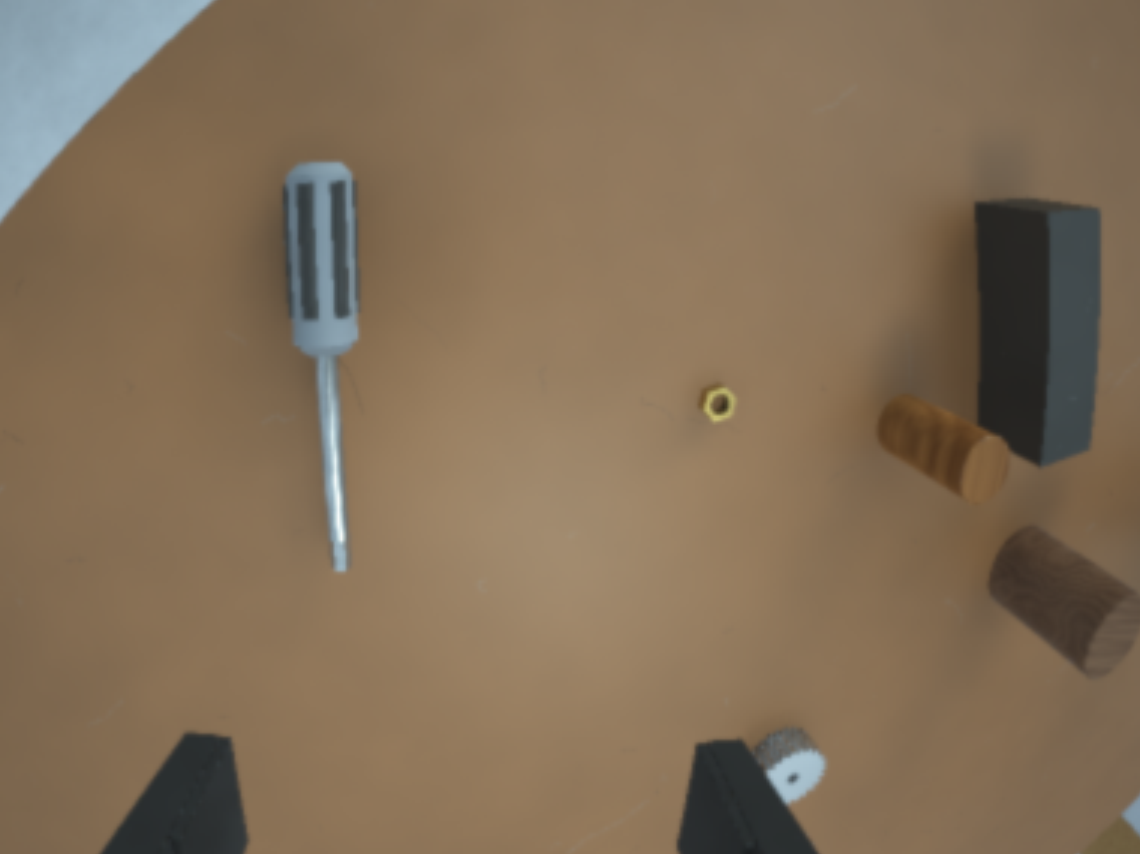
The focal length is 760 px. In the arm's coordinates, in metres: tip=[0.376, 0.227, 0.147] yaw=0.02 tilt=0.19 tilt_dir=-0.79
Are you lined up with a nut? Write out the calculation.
Nut: at (726, 401)
Where the gripper would land: (412, 503)
Gap right in the image: about 0.095 m
Gap up in the image: about 0.030 m
Image right, in the arm's axes = (cos(yaw), sin(yaw)) = (cos(0.02), sin(0.02)) = (1.000, 0.020)
Image up, in the arm's axes = (-sin(yaw), cos(yaw)) = (-0.020, 1.000)
Move = gap right * image right + gap up * image up = 0.095 * (1.000, 0.020) + 0.030 * (-0.020, 1.000) = (0.094, 0.032) m
New position = tip + move = (0.376, 0.227) + (0.094, 0.032) = (0.470, 0.259) m
Length of the move = sqrt(0.094^2 + 0.032^2) = 0.099 m
Lined up (within 0.02 m)? 0.099 >= 0.02, so no
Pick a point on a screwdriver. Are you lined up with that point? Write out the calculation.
Screwdriver: at (326, 311)
Where the gripper would land: (412, 503)
Gap right in the image: about -0.022 m
Gap up in the image: about 0.059 m
Image right, in the arm's axes = (cos(yaw), sin(yaw)) = (cos(0.02), sin(0.02)) = (1.000, 0.020)
Image up, in the arm's axes = (-sin(yaw), cos(yaw)) = (-0.020, 1.000)
Move = gap right * image right + gap up * image up = -0.022 * (1.000, 0.020) + 0.059 * (-0.020, 1.000) = (-0.023, 0.059) m
New position = tip + move = (0.376, 0.227) + (-0.023, 0.059) = (0.353, 0.286) m
Length of the move = sqrt((-0.023)^2 + 0.059^2) = 0.063 m
Lined up (within 0.02 m)? 0.063 >= 0.02, so no
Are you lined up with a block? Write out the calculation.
Block: at (1039, 326)
Where the gripper would land: (412, 503)
Gap right in the image: about 0.198 m
Gap up in the image: about 0.067 m
Image right, in the arm's axes = (cos(yaw), sin(yaw)) = (cos(0.02), sin(0.02)) = (1.000, 0.020)
Image up, in the arm's axes = (-sin(yaw), cos(yaw)) = (-0.020, 1.000)
Move = gap right * image right + gap up * image up = 0.198 * (1.000, 0.020) + 0.067 * (-0.020, 1.000) = (0.197, 0.071) m
New position = tip + move = (0.376, 0.227) + (0.197, 0.071) = (0.573, 0.298) m
Length of the move = sqrt(0.197^2 + 0.071^2) = 0.209 m
Lined up (within 0.02 m)? 0.209 >= 0.02, so no
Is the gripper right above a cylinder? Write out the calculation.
Cylinder: at (945, 449)
Where the gripper would land: (412, 503)
Gap right in the image: about 0.159 m
Gap up in the image: about 0.026 m
Image right, in the arm's axes = (cos(yaw), sin(yaw)) = (cos(0.02), sin(0.02)) = (1.000, 0.020)
Image up, in the arm's axes = (-sin(yaw), cos(yaw)) = (-0.020, 1.000)
Move = gap right * image right + gap up * image up = 0.159 * (1.000, 0.020) + 0.026 * (-0.020, 1.000) = (0.158, 0.029) m
New position = tip + move = (0.376, 0.227) + (0.158, 0.029) = (0.534, 0.256) m
Length of the move = sqrt(0.158^2 + 0.029^2) = 0.161 m
Lined up (within 0.02 m)? 0.161 >= 0.02, so no
